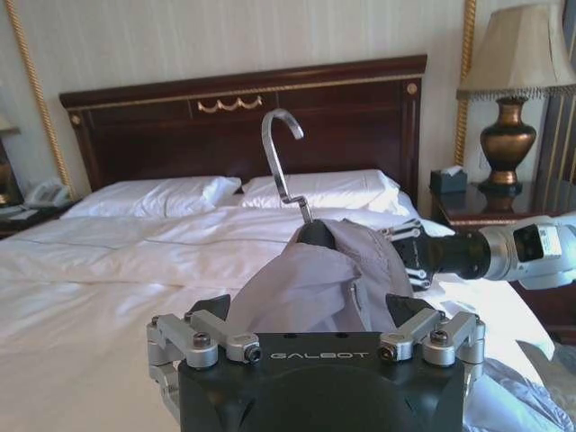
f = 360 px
Query: Estimate depth: point 496,31.
Result: 137 centimetres, roughly.
Query: Can you see a lamp? Return a boolean.
Result: True
Query: What's the depth of point 95,45 in this frame?
Result: 191 centimetres or so.
